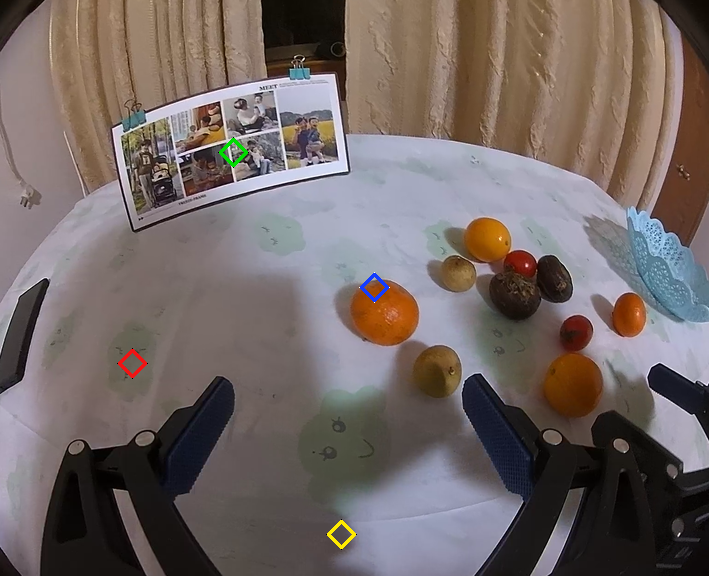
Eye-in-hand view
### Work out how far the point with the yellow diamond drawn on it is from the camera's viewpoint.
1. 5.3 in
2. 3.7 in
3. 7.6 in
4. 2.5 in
2

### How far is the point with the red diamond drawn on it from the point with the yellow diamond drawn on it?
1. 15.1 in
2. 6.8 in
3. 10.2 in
2

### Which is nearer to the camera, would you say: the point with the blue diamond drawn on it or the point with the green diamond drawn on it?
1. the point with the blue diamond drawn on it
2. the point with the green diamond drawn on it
1

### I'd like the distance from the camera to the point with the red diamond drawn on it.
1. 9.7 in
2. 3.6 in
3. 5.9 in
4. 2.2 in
3

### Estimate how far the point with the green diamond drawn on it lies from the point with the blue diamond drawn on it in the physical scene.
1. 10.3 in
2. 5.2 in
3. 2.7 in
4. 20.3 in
1

